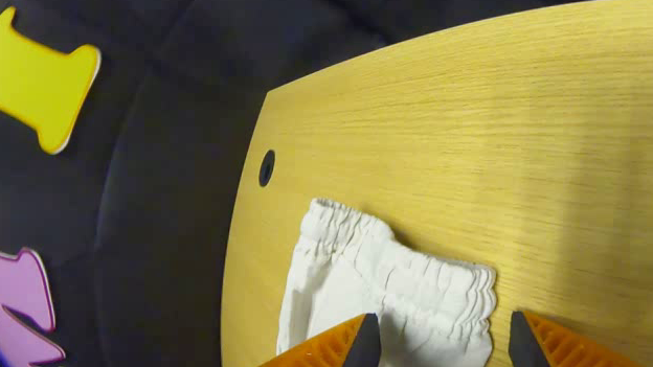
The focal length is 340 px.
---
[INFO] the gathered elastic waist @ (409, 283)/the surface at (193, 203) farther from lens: surface at (193, 203)
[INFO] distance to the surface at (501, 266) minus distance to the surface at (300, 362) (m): 0.038
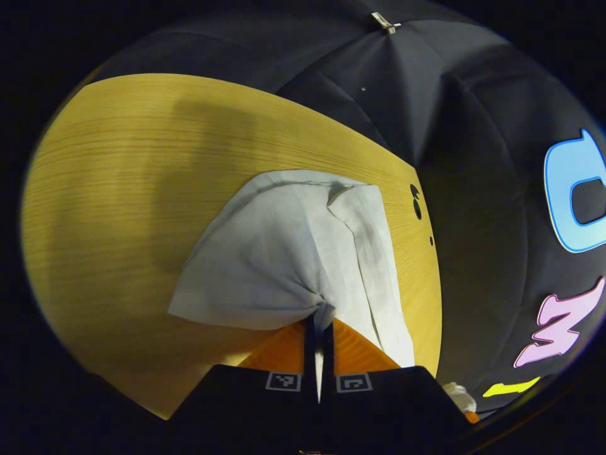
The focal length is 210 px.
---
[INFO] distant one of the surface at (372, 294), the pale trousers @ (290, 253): surface at (372, 294)
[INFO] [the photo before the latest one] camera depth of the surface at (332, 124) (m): 0.352
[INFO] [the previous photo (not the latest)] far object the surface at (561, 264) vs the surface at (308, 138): surface at (308, 138)
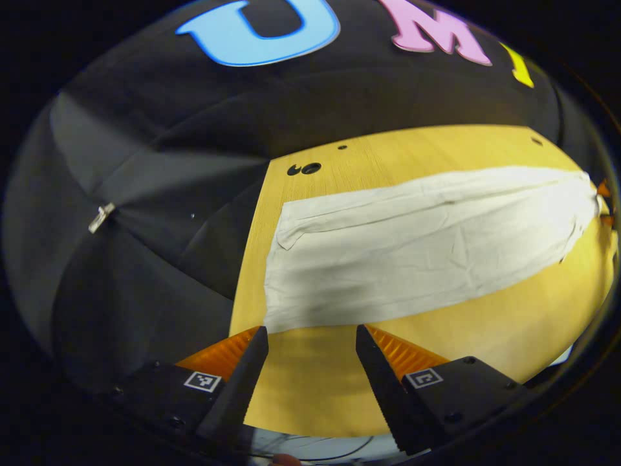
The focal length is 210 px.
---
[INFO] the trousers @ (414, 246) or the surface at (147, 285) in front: trousers @ (414, 246)
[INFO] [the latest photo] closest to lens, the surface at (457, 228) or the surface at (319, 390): surface at (319, 390)
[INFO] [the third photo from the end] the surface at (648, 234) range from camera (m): 0.084
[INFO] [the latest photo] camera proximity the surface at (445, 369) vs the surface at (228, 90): surface at (445, 369)
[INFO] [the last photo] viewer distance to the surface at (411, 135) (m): 0.514
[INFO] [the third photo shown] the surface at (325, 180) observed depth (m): 0.477
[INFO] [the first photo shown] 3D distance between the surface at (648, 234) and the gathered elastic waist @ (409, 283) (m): 0.118
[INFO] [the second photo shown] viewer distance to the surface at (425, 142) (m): 0.375
